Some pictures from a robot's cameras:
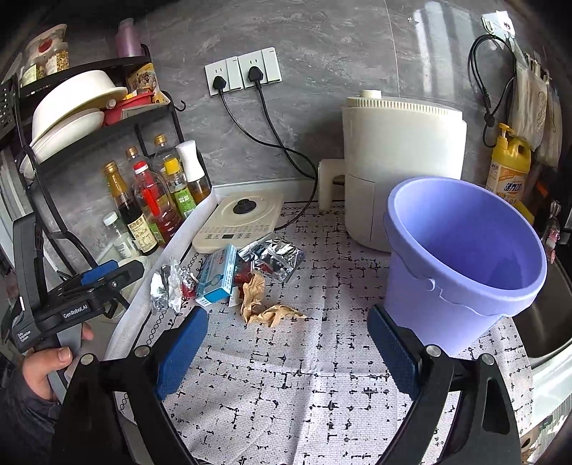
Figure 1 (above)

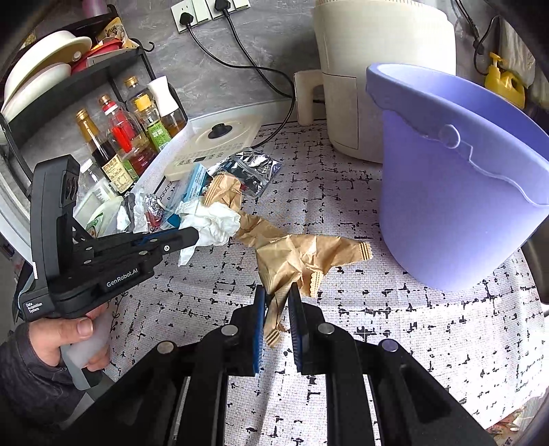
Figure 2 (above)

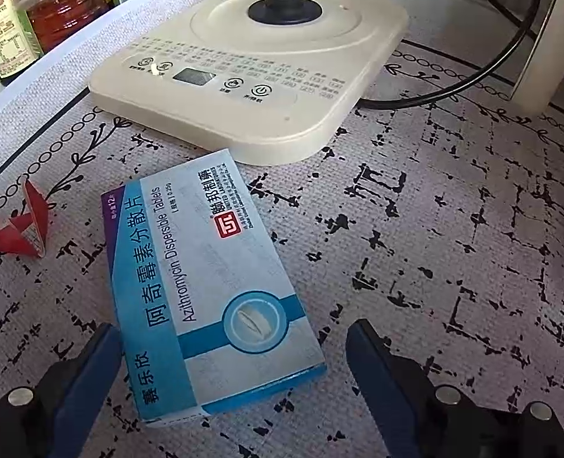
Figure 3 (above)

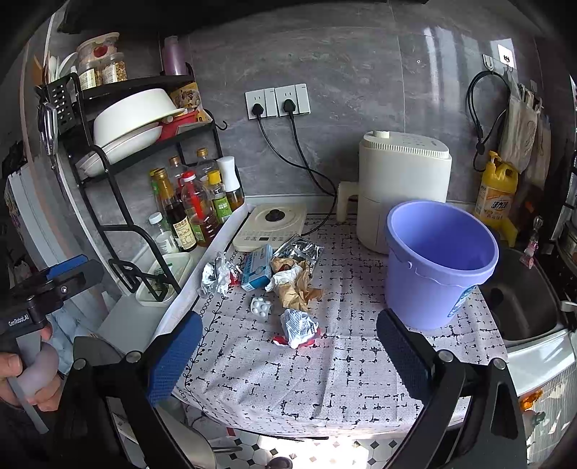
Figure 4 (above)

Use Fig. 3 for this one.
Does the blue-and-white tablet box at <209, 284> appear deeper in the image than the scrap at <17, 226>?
No.
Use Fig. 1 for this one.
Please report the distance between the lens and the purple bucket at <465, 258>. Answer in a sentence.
The estimated depth of the purple bucket at <465, 258> from the camera is 241 mm.
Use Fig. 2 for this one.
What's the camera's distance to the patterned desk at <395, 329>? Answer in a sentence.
The range from the camera to the patterned desk at <395, 329> is 149 mm.
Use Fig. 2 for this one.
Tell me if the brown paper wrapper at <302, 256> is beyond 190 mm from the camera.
No.
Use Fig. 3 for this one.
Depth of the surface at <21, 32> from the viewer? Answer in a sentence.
Seen from the camera, the surface at <21, 32> lies at a depth of 236 mm.
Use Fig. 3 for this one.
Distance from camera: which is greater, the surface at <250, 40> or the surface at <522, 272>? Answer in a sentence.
Between the surface at <250, 40> and the surface at <522, 272>, the object deeper in the scene is the surface at <250, 40>.
